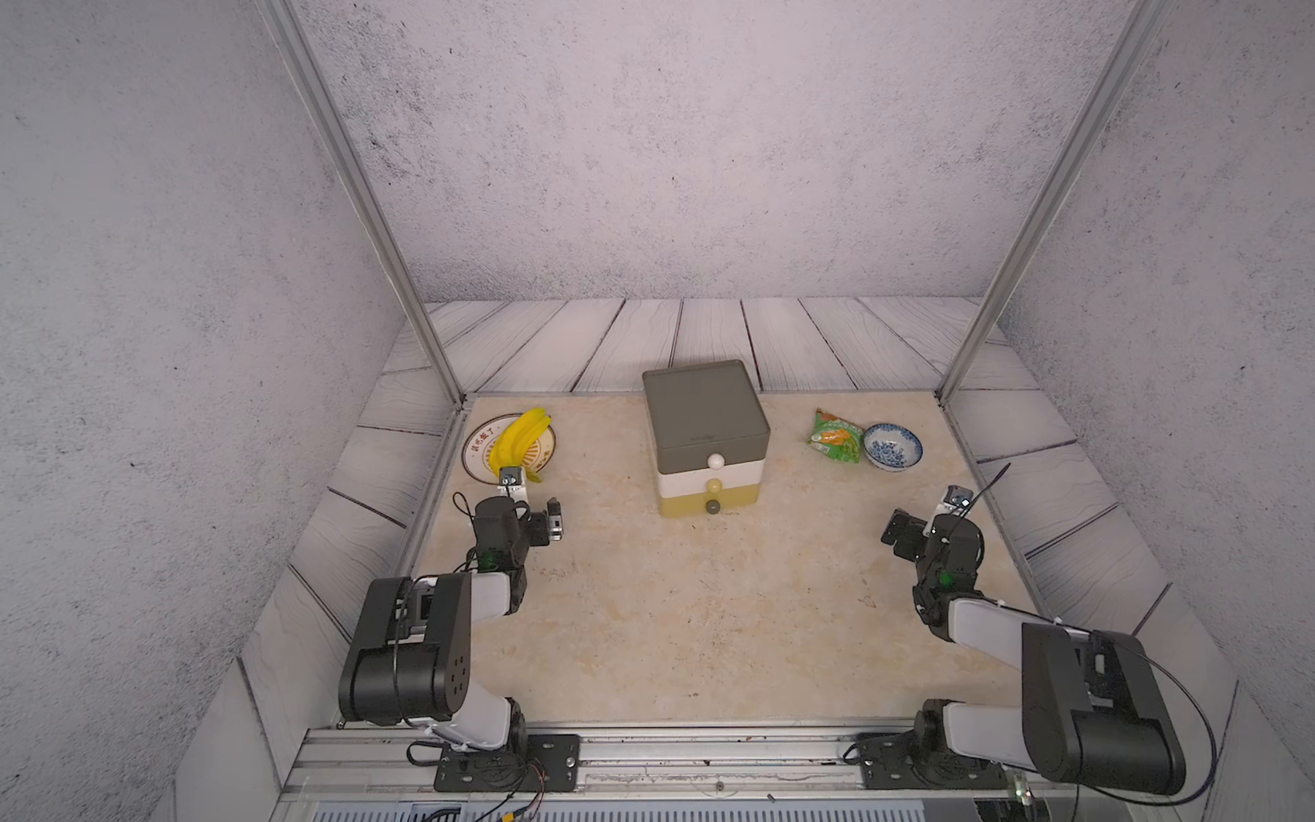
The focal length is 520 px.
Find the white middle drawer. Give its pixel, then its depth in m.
(735, 475), 0.945 m
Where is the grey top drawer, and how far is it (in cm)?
(704, 416), 91.1 cm
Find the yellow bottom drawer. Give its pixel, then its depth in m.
(714, 502), 0.998 m
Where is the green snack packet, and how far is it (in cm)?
(836, 438), 108.3 cm
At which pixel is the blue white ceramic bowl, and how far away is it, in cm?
(886, 445), 111.7 cm
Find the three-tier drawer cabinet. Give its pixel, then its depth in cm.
(708, 424), 89.6 cm
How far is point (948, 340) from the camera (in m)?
1.17
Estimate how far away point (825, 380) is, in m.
1.25
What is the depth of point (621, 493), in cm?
106.2
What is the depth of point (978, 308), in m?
1.09
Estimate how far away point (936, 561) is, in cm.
72.7
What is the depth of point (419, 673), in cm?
44.9
